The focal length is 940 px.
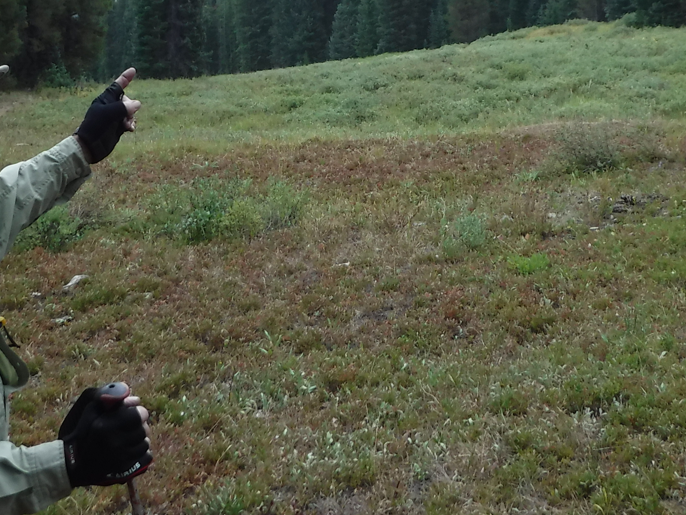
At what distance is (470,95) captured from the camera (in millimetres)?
28387

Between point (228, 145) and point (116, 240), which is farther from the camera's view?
point (228, 145)

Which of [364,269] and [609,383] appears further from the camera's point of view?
[364,269]

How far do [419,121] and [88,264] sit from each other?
14.9 metres

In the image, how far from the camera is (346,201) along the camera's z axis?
14.0m

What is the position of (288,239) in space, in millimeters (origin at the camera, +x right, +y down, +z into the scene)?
(-694, -268, 12377)

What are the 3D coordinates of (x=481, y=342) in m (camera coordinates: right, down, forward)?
(1.27, 0.74, 8.78)

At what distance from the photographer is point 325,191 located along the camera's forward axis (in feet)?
48.1

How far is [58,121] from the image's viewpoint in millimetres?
27008

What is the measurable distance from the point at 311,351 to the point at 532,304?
2.29m

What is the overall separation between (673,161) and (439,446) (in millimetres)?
9520

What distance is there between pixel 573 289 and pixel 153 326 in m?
4.29

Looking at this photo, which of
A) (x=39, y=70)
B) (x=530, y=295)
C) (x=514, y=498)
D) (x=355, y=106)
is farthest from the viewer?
(x=39, y=70)

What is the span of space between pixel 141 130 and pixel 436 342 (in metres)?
16.7

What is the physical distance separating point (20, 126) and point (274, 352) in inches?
769

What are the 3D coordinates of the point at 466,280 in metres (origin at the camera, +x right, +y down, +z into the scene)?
(1.36, 0.22, 10.42)

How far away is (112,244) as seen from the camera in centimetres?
1246

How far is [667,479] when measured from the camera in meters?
6.02

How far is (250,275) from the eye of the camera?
36.6 ft

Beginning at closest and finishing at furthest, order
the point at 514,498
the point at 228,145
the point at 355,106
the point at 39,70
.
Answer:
the point at 514,498, the point at 228,145, the point at 355,106, the point at 39,70

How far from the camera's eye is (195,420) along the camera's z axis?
7640mm

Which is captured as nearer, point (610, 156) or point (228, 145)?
point (610, 156)

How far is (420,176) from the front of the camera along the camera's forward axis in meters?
15.3
